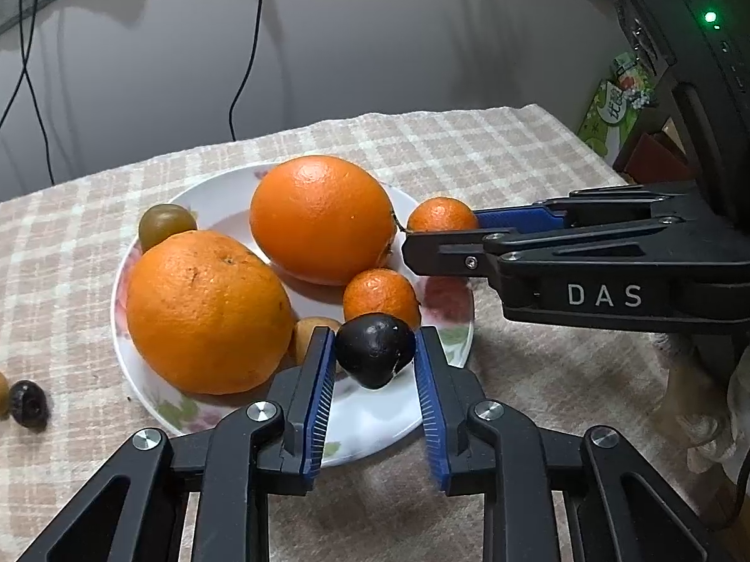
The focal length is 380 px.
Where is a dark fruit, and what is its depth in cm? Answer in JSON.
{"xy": [374, 344], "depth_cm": 11.4}
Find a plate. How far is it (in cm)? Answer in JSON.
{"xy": [367, 423], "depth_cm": 14.1}
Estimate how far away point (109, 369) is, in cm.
15.8
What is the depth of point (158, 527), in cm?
4.7
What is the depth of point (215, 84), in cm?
40.3
